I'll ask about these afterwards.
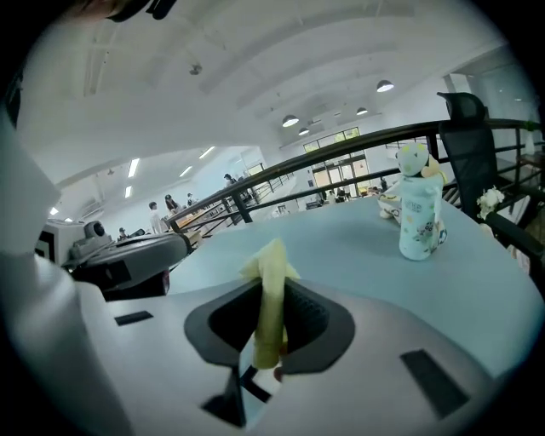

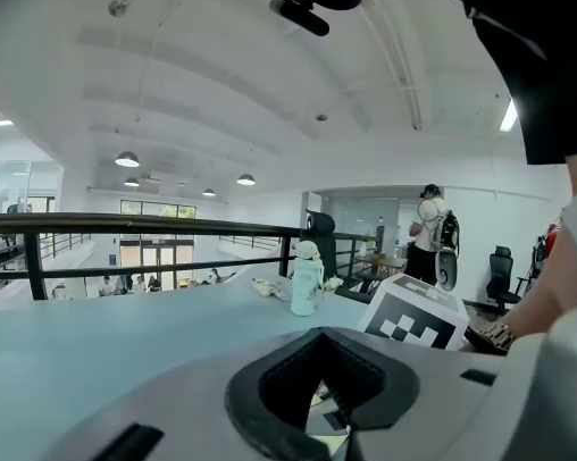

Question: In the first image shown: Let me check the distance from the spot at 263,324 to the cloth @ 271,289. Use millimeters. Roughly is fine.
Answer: Estimated: 30 millimetres.

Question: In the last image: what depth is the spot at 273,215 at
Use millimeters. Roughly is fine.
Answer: It's 5638 millimetres away.

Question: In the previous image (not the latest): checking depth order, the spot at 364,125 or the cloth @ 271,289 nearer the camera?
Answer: The cloth @ 271,289 is nearer the lens.

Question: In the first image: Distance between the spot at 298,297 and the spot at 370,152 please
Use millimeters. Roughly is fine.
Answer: The distance is about 6598 millimetres.

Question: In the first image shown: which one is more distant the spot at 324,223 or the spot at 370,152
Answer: That would be the spot at 370,152.

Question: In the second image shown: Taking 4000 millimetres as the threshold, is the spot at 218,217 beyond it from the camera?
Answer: Yep.

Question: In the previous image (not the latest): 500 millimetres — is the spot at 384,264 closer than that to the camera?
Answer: Yep.

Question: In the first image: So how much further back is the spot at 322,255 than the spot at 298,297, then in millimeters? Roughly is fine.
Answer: by 241 millimetres

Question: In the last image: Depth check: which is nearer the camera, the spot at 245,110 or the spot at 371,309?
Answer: the spot at 371,309

